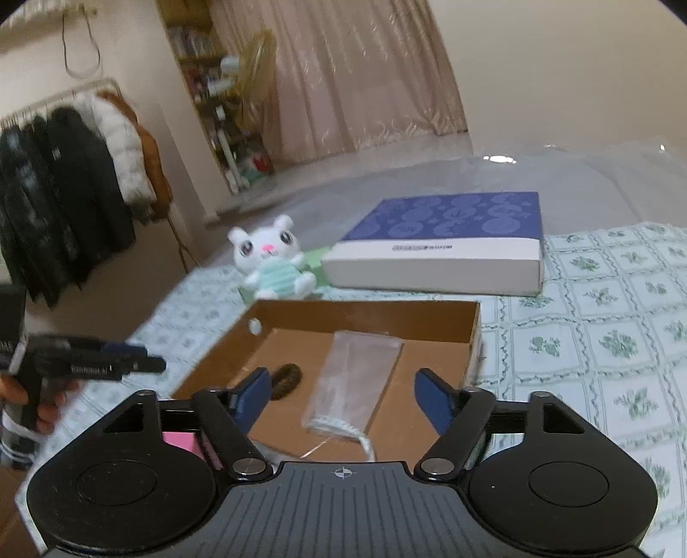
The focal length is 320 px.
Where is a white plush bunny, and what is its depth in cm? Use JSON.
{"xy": [270, 258], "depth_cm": 54.4}
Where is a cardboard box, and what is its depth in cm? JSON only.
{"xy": [459, 243], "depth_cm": 45.0}
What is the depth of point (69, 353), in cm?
19.8
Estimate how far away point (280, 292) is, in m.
0.537
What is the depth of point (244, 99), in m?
1.494
